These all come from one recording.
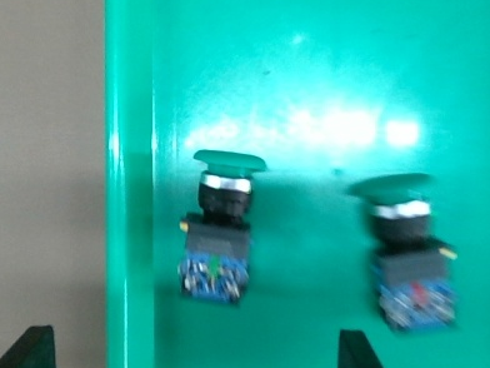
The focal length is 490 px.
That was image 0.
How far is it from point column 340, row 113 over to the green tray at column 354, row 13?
5.8 cm.

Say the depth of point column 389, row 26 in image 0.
27.2 cm.

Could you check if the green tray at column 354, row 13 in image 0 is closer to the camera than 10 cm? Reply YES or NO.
NO.

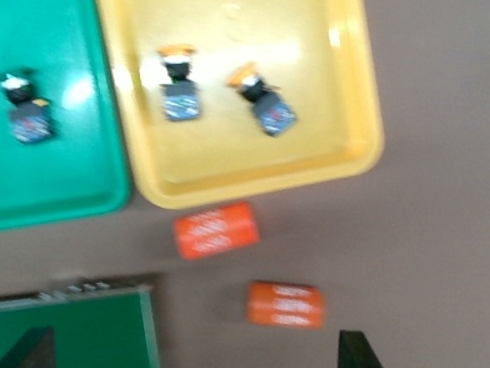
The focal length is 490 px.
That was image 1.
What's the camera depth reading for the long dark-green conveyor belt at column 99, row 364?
49.7 cm.

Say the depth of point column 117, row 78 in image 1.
50.3 cm.

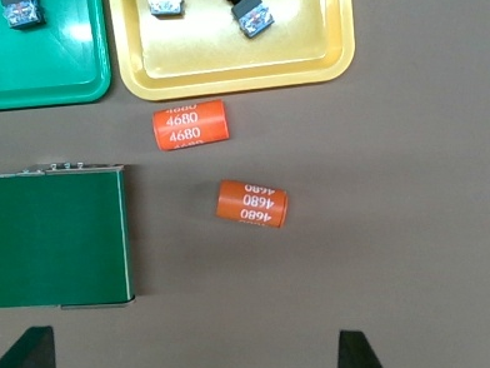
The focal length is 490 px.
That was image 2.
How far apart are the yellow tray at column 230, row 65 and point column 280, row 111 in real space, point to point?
8.0 cm.

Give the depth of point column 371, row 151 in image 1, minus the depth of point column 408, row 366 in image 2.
-12.2 cm.

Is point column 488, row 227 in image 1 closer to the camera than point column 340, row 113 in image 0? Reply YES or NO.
NO.

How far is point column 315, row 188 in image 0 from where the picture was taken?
27.8 cm.

